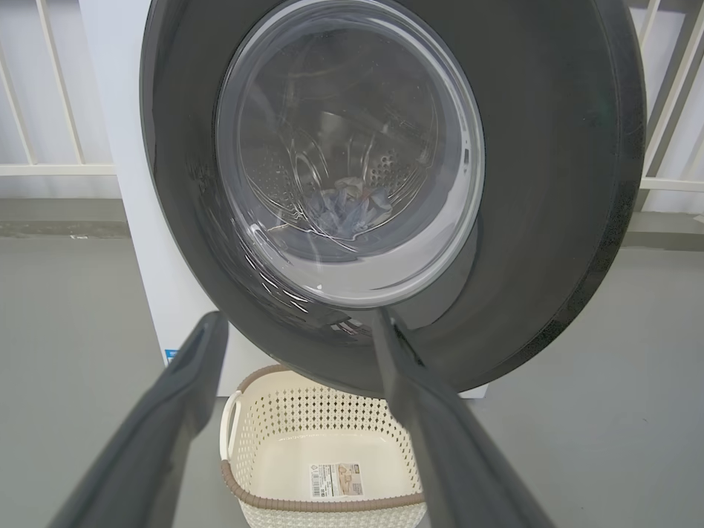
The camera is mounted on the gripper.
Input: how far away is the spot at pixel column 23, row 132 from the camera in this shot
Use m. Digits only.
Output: 0.933
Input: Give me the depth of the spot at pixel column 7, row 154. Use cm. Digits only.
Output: 98.2
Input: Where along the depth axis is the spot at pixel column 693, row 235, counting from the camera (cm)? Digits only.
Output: 136.0
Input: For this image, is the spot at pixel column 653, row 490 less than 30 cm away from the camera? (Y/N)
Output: N
